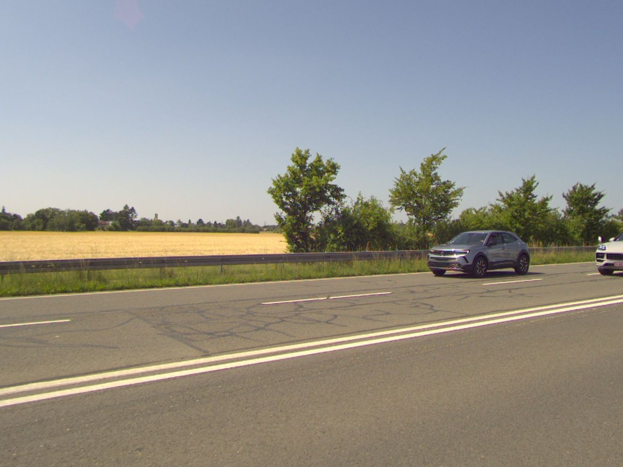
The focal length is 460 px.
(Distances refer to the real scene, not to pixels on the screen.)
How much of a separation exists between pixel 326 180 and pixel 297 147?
94.5 inches

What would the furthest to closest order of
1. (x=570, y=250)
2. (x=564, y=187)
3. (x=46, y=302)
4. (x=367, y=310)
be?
1. (x=564, y=187)
2. (x=570, y=250)
3. (x=46, y=302)
4. (x=367, y=310)

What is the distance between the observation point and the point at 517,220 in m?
33.9

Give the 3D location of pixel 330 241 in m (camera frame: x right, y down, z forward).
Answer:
(0.83, 0.36, 21.44)

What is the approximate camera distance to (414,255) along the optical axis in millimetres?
18846

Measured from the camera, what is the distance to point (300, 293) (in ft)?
33.6

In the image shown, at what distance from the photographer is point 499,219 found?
107ft

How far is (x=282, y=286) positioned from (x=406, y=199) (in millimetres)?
19222

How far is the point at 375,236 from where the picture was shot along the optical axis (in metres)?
22.5

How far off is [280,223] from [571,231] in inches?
1086

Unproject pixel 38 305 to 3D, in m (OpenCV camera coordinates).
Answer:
(-5.17, 1.32, 8.33)

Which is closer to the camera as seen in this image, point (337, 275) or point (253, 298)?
point (253, 298)

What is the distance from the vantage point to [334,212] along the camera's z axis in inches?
892

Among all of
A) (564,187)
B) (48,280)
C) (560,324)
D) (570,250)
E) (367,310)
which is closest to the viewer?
(560,324)

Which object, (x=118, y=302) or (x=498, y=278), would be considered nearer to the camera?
(x=118, y=302)

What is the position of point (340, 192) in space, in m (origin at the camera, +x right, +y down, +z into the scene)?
(1.42, -1.95, 22.91)

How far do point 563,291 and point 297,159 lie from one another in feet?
44.9

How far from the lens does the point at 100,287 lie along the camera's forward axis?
36.6ft

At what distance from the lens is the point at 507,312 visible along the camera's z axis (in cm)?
784

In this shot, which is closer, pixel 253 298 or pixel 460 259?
pixel 253 298

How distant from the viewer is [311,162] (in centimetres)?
2270

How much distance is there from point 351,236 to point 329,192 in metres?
2.44

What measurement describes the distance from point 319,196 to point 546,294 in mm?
12961
